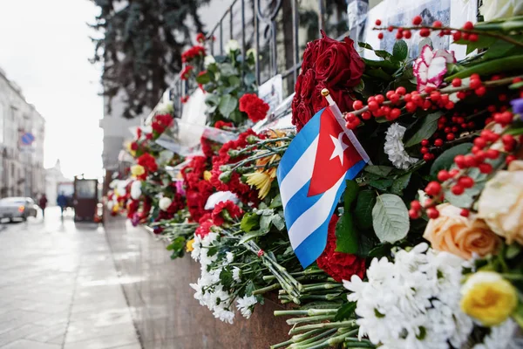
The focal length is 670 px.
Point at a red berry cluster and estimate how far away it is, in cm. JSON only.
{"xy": [429, 29], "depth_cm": 69.1}
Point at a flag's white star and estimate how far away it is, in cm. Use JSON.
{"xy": [338, 147], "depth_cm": 86.4}
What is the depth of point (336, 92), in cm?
86.1
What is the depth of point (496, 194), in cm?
60.3
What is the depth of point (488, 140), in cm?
61.2
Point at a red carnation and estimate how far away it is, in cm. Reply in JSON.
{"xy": [339, 259], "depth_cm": 82.8}
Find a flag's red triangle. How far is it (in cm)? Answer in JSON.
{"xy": [331, 154], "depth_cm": 87.1}
